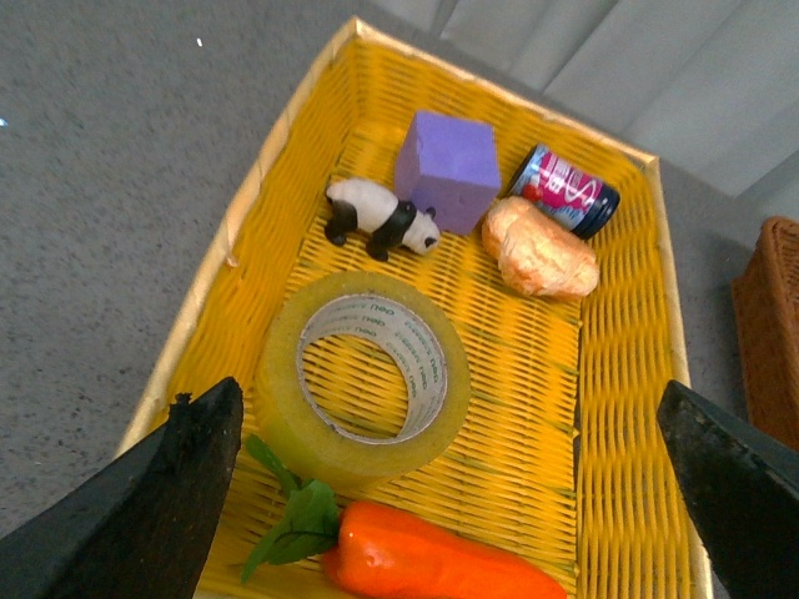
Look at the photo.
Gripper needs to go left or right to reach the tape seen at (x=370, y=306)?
left
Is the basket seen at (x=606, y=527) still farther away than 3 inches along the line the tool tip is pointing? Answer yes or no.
yes
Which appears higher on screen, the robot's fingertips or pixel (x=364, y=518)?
the robot's fingertips
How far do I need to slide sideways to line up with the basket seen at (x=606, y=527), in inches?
4.4 inches to the right
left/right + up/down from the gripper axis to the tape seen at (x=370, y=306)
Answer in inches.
1.0 inches to the left, 2.8 inches down
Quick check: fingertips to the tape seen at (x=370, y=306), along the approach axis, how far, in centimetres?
16.1 centimetres
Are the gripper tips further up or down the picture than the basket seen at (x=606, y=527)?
up
